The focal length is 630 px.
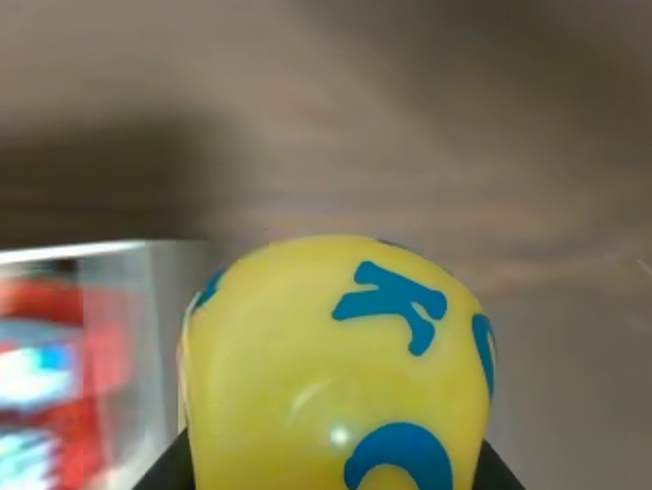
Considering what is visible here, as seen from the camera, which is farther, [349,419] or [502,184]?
[502,184]

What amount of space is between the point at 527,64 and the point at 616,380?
16.2 centimetres

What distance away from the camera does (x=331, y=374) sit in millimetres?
68

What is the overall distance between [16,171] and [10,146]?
13mm

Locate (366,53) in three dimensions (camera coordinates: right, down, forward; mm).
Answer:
(21, -97, 316)

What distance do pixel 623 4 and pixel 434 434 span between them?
0.315 metres

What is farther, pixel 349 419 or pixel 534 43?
pixel 534 43

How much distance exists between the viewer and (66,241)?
0.318 m

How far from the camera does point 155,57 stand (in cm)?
31.8

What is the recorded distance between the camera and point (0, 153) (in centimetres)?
31.9

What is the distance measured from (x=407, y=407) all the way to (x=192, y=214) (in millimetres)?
262

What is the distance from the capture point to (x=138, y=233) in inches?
12.47

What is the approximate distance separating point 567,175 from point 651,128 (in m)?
0.048

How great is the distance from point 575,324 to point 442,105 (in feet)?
0.416

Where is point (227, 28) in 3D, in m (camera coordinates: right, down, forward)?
(-0.050, -0.111, 0.318)

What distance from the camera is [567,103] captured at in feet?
1.024

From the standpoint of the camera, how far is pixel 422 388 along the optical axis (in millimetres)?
69

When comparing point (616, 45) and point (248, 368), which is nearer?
point (248, 368)

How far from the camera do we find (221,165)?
0.317 m

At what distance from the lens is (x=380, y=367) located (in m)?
0.069

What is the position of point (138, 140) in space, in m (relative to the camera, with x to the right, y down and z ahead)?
(-0.095, -0.053, 0.318)
